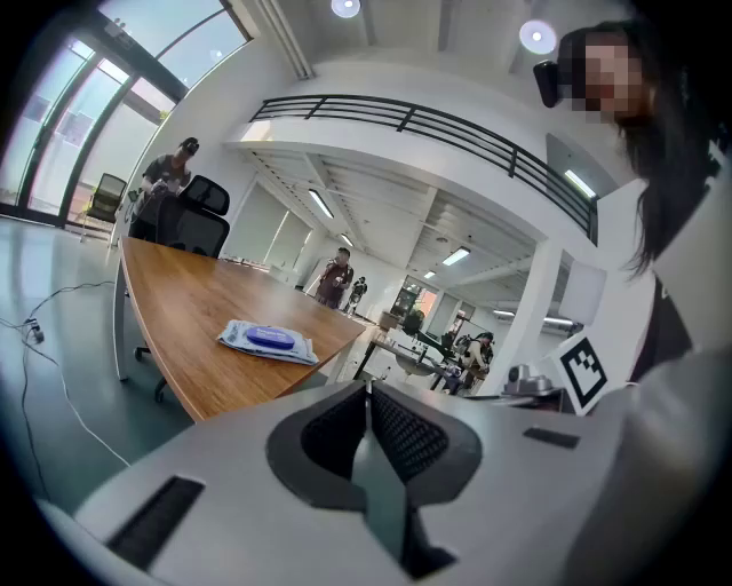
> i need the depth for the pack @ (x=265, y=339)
Approx. 35 centimetres.
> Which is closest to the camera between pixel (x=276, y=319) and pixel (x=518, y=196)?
Pixel (x=276, y=319).
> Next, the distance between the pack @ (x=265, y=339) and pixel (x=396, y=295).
Approx. 454 centimetres.
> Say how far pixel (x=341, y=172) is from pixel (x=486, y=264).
Approx. 355 centimetres.
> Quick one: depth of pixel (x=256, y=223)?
Approx. 415 centimetres.
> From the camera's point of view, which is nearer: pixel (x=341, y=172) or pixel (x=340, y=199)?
Pixel (x=341, y=172).
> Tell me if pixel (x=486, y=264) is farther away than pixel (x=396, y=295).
No.
